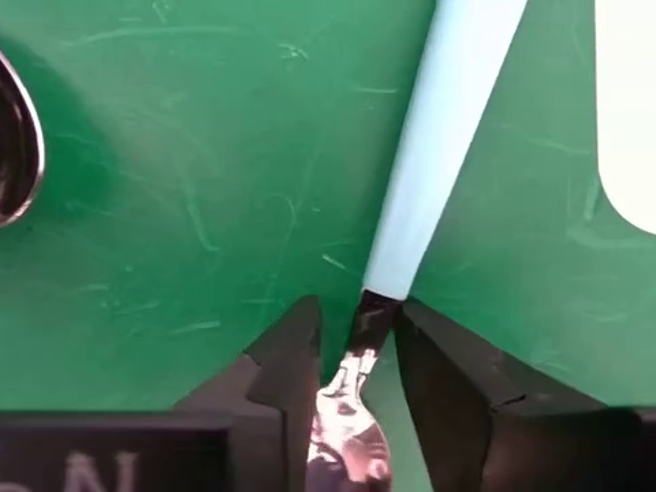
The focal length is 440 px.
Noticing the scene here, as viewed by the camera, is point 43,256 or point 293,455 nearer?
point 293,455

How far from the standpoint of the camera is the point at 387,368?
0.351 feet

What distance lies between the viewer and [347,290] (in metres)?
0.105

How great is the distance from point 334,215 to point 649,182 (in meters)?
0.076

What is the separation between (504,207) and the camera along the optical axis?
10.6 centimetres

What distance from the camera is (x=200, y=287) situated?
0.102 meters

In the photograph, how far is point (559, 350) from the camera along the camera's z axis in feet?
0.366

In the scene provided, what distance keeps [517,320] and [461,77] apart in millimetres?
59

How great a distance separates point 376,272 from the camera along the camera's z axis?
0.100m

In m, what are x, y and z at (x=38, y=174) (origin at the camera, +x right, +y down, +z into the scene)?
(-0.057, -0.014, 0.087)

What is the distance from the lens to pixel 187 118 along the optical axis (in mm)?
98

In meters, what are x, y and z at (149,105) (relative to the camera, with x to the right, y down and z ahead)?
(-0.039, -0.031, 0.097)

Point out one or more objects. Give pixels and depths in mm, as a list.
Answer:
- pale teal handle [438, 151]: 95 mm

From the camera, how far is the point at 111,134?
97 millimetres

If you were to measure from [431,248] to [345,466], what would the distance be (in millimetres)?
55

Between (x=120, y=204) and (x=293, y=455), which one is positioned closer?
(x=293, y=455)
